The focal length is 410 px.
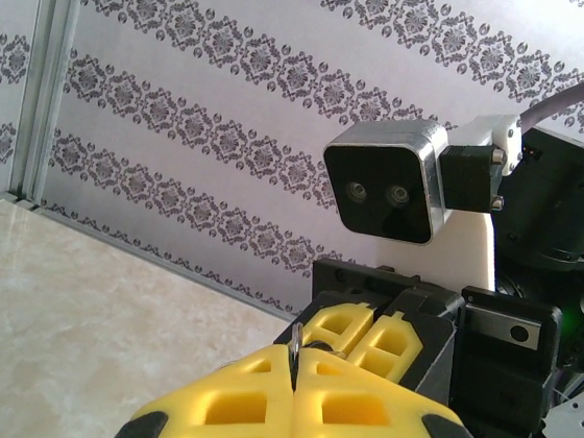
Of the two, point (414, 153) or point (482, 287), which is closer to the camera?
point (414, 153)

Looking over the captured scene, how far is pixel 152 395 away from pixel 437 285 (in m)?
0.377

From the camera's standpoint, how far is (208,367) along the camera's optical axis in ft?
1.664

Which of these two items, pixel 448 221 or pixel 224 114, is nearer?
pixel 448 221

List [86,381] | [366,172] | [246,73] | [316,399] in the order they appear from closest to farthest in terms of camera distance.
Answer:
1. [316,399]
2. [366,172]
3. [86,381]
4. [246,73]

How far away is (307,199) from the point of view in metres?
0.675

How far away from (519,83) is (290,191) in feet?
1.214

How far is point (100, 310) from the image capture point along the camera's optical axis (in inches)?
20.25

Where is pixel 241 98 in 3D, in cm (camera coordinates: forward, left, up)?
(62.4, 7.7, 18.3)

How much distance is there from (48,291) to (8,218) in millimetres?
166

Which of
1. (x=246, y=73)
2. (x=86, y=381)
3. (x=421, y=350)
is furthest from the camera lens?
(x=246, y=73)

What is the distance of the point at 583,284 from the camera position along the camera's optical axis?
0.224m

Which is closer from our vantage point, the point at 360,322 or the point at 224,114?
the point at 360,322

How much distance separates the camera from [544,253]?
20.0 cm

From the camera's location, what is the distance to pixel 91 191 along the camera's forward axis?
27.81 inches

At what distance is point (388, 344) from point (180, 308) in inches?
19.18

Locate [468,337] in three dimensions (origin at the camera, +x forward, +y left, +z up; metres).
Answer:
(0.160, -0.069, -0.046)

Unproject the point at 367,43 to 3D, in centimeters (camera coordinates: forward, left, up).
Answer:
(57.9, -10.7, 24.9)

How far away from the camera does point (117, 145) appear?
67.1cm

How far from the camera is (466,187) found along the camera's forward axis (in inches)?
5.59

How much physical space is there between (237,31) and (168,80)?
0.129 metres

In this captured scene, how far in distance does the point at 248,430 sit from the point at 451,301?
10.8 centimetres

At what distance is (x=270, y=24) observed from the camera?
1.908ft
